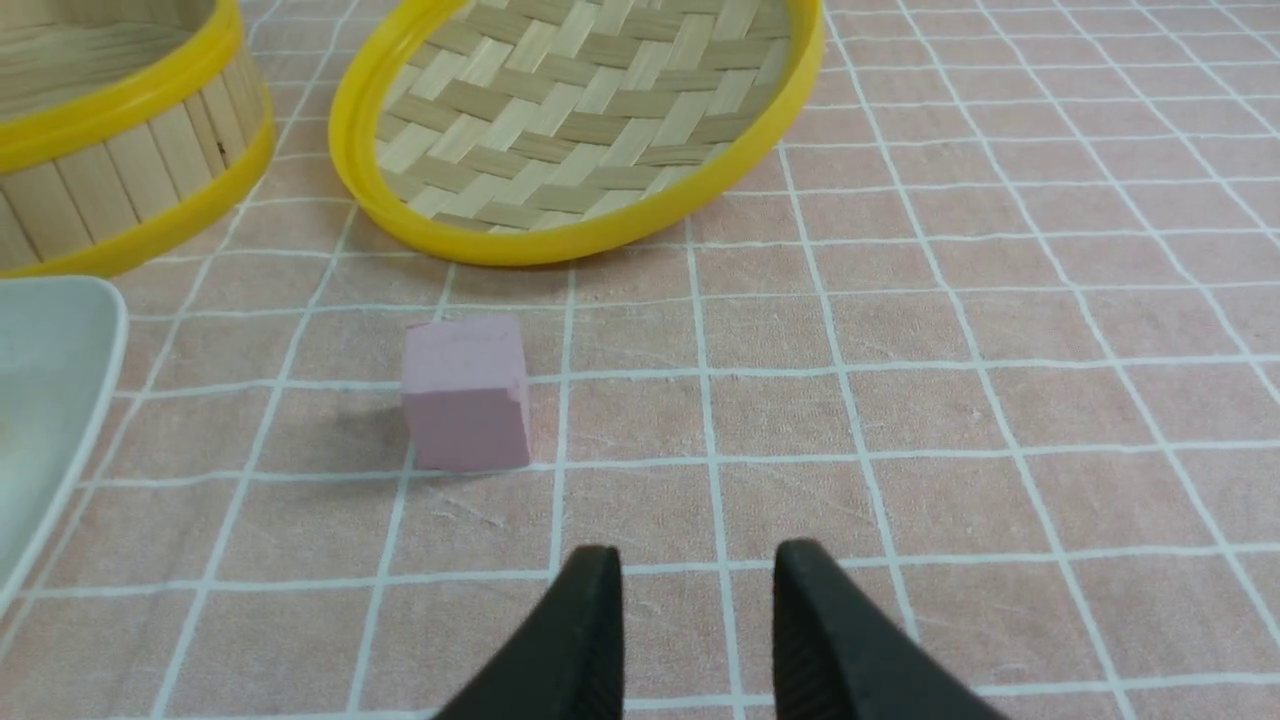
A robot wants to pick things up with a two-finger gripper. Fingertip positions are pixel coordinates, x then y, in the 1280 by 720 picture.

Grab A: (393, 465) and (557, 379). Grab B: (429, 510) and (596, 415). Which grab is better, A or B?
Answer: A

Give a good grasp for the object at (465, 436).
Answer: [[385, 420], [561, 406]]

